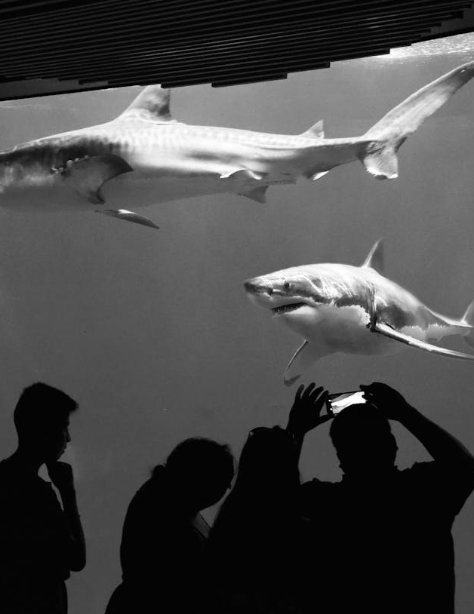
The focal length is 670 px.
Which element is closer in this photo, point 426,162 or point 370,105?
point 370,105

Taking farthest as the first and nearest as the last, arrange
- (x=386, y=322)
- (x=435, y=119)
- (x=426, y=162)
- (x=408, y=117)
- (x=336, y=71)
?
1. (x=426, y=162)
2. (x=435, y=119)
3. (x=336, y=71)
4. (x=386, y=322)
5. (x=408, y=117)

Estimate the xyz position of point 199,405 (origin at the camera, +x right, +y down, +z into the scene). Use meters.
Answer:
(-1.54, 4.06, 27.70)

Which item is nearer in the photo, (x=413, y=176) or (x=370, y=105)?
(x=370, y=105)

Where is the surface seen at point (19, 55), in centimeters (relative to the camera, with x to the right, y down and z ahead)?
(-127, -147, 389)

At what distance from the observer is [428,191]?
98.9 ft

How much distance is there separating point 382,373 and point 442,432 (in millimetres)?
26479

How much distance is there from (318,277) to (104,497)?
1702 centimetres

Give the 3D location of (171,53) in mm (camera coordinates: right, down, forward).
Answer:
(-374, -1455, 3824)

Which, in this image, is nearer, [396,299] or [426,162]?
[396,299]

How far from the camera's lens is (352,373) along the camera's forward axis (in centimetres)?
2806

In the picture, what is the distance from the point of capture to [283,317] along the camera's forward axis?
4508 mm

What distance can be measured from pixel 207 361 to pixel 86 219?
746 centimetres

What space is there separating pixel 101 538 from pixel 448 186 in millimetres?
21902

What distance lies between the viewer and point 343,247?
29594 millimetres

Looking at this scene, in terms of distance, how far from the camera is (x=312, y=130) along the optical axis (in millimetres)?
4409

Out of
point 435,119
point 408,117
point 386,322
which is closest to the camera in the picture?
point 408,117

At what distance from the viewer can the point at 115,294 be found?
2538 centimetres

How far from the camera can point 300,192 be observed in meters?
30.3

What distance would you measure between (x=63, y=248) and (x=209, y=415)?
354 inches

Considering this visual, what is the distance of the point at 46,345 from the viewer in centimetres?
2385

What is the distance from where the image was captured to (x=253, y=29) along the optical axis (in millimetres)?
3485

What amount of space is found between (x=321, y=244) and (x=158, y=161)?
25.6m
